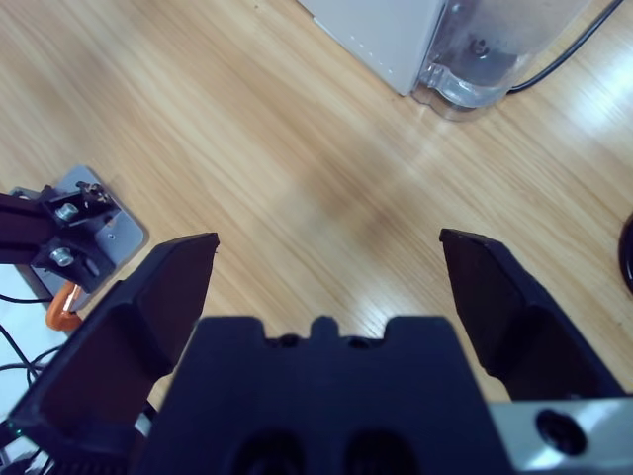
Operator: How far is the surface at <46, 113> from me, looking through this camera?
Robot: The depth is 312 mm.
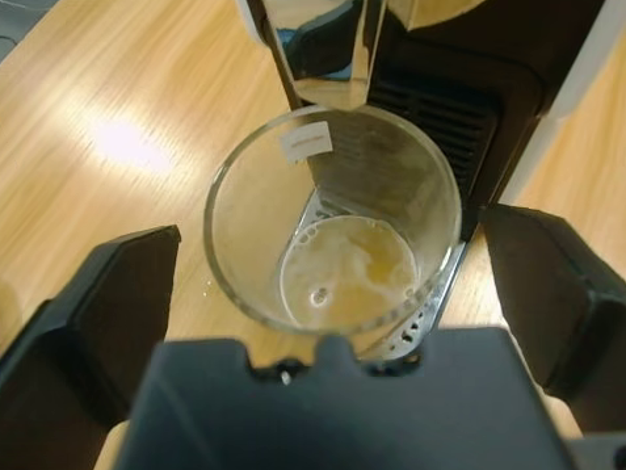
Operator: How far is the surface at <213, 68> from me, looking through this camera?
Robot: The depth is 296 mm.
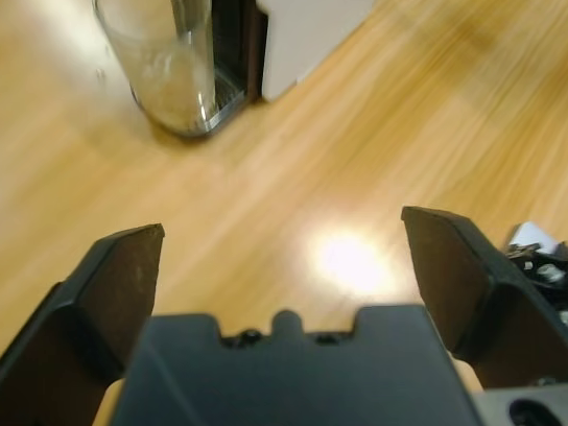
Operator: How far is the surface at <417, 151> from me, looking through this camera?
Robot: The depth is 337 mm.
